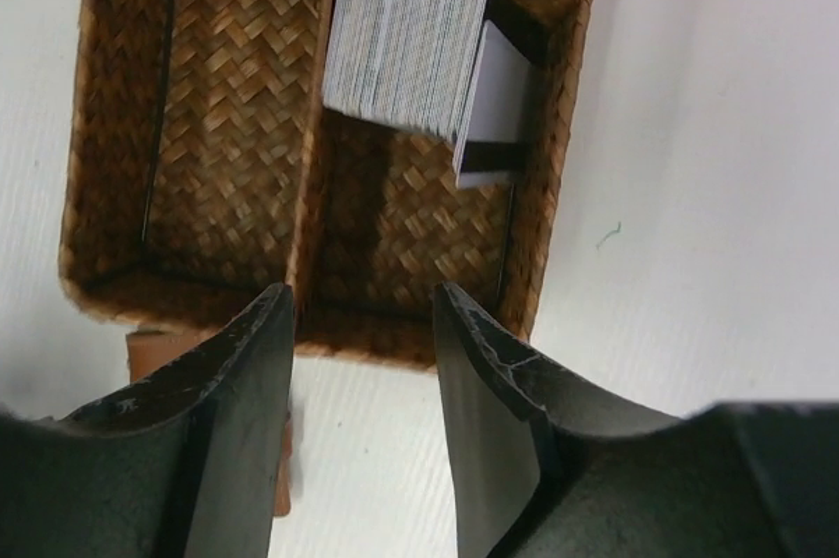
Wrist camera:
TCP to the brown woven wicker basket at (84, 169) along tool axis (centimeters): 8.7
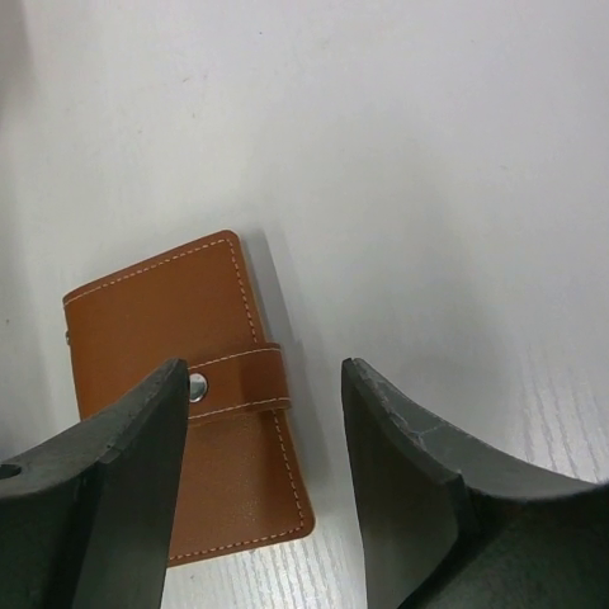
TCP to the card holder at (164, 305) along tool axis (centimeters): 4.0
